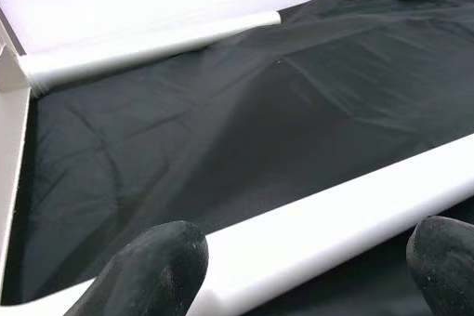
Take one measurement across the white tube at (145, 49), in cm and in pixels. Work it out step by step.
Actual span ≈ 33.9 cm
Endpoints: (27, 76), (280, 20)
Span in pixels = √((280 - 27)² + (76 - 20)²) = 259 px
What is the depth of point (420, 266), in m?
0.096
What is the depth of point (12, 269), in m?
0.199
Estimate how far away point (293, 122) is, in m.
0.299
